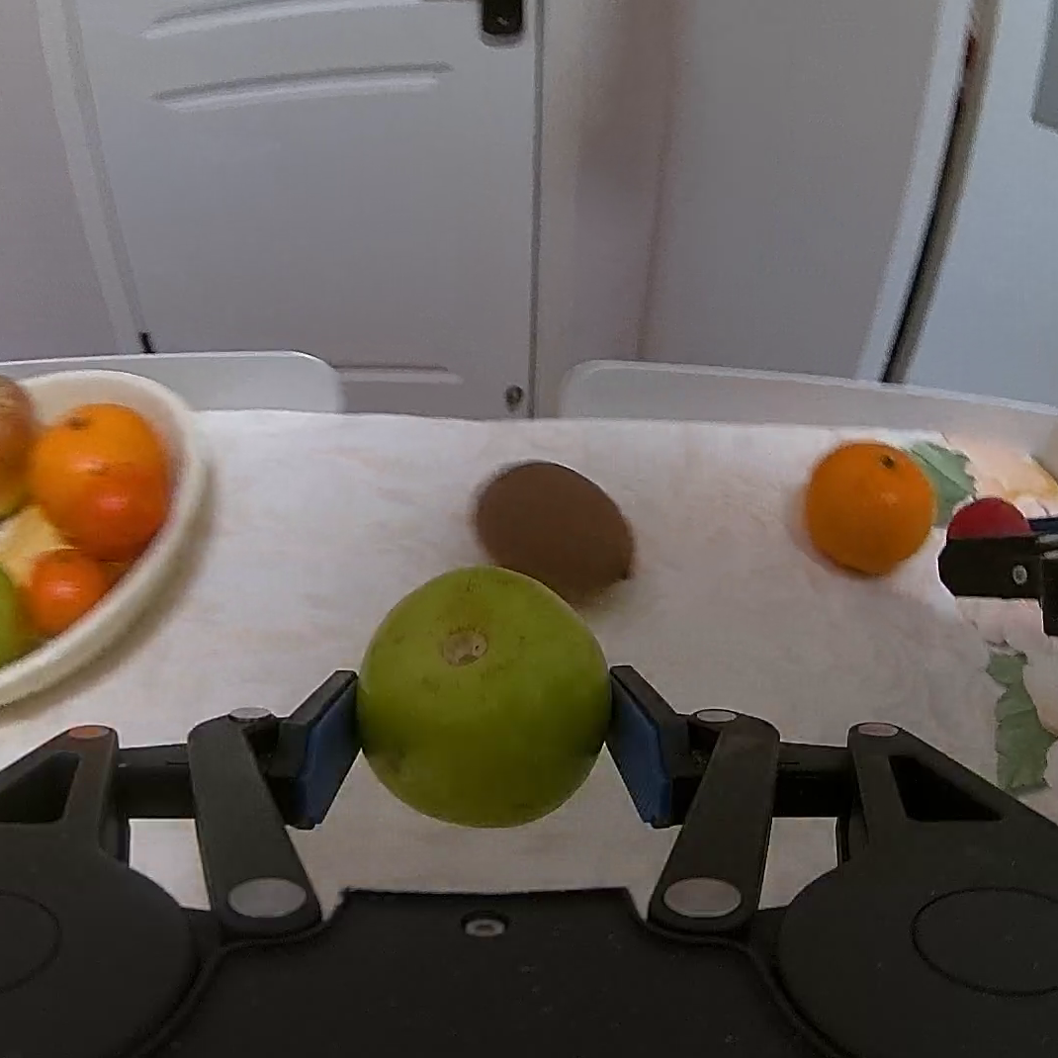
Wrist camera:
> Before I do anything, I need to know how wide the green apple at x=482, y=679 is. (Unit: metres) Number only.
0.047
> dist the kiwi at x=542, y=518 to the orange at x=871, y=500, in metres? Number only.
0.130
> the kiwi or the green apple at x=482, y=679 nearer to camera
green apple
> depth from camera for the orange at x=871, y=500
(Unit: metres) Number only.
0.260
